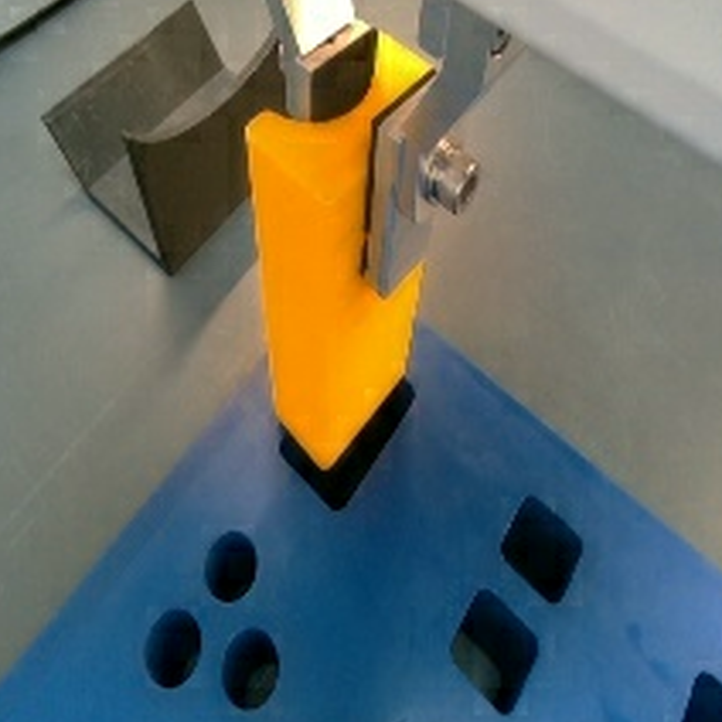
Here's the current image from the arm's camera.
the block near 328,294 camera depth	14 cm
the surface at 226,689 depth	17 cm
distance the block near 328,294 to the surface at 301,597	9 cm
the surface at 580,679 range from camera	18 cm
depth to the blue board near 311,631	18 cm
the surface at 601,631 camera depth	18 cm
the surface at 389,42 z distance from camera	15 cm
